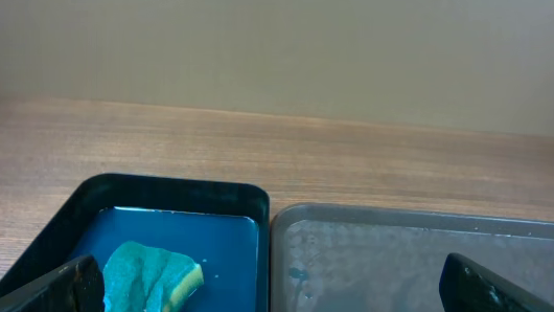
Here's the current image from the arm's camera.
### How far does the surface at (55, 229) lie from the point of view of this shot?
The photo places the surface at (55, 229) at a depth of 28.1 cm.

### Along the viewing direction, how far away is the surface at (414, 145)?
Measured from the camera, the surface at (414, 145) is 56.9 cm away.

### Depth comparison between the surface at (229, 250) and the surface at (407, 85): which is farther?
Ranking the surface at (229, 250) and the surface at (407, 85) by depth, the farther comes out as the surface at (407, 85).

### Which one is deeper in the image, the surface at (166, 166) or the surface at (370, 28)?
Of the surface at (370, 28) and the surface at (166, 166), the one with the larger depth is the surface at (370, 28).

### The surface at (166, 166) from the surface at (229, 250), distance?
The surface at (229, 250) lies at a distance from the surface at (166, 166) of about 17.0 cm.

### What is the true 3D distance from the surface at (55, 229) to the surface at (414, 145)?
distance from the surface at (55, 229) to the surface at (414, 145) is roughly 51.2 cm

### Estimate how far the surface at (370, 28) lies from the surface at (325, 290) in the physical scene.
In the real scene, the surface at (325, 290) and the surface at (370, 28) are separated by 42.4 cm, point to point.

